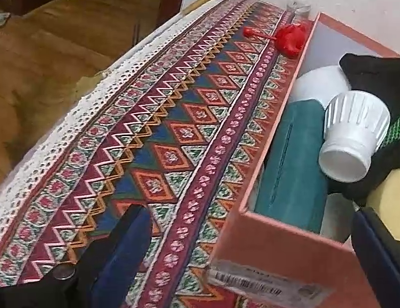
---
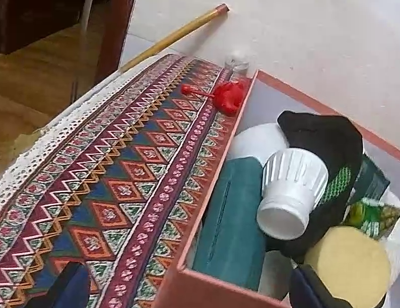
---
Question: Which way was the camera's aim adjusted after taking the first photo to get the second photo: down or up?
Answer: up

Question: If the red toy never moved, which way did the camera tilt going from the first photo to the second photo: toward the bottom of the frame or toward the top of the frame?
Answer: toward the top of the frame

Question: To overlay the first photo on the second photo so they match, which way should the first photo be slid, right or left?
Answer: left

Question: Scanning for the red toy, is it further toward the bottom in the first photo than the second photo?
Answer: no

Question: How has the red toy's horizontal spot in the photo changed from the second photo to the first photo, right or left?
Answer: right

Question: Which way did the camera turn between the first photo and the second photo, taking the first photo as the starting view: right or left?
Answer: right

